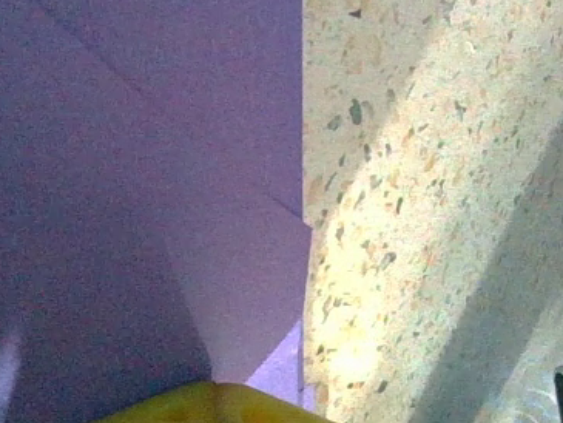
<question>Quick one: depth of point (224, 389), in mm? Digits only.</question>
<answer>86</answer>
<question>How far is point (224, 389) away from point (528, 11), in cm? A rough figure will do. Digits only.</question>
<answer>11</answer>
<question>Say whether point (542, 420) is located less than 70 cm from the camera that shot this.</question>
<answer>yes</answer>
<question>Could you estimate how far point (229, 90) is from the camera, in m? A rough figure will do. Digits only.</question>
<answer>0.07</answer>
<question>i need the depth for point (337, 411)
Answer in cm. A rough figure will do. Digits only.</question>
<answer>13</answer>
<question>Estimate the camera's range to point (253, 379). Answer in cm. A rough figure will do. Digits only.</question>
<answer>10</answer>
